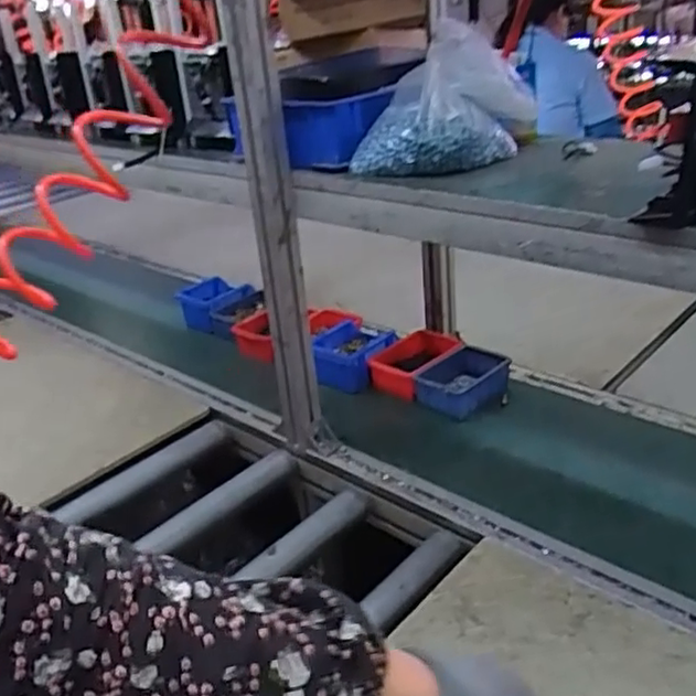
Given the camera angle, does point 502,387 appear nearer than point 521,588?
No

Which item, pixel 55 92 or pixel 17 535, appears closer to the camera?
pixel 17 535

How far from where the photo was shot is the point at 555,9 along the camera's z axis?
2177 millimetres

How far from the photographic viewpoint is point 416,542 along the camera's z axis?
948 mm

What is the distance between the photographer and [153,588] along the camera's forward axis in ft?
1.130

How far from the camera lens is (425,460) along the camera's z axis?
101.7 cm

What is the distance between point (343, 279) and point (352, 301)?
0.183 ft

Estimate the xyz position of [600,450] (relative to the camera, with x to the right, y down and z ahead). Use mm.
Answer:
(353, 143, 1012)

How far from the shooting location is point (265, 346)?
1.299 meters

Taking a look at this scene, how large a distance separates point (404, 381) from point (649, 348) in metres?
0.440

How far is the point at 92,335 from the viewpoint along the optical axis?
152.6 centimetres

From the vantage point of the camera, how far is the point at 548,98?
2278mm

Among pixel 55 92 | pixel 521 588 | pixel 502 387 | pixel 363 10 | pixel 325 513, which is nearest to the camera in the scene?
pixel 521 588

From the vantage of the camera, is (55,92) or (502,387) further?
(55,92)

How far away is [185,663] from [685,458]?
830 millimetres

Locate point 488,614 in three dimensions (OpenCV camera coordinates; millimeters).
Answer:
(146, 278, 761)

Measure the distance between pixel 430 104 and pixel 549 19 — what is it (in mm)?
1641

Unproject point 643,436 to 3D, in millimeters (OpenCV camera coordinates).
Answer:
(421, 125, 1030)

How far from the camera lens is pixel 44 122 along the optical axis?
4.557ft

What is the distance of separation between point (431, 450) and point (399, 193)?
38.8 cm

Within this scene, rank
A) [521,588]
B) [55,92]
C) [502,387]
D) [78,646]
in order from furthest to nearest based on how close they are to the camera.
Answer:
[55,92], [502,387], [521,588], [78,646]

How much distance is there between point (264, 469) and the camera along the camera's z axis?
106.2cm

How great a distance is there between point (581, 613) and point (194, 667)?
21.06 inches
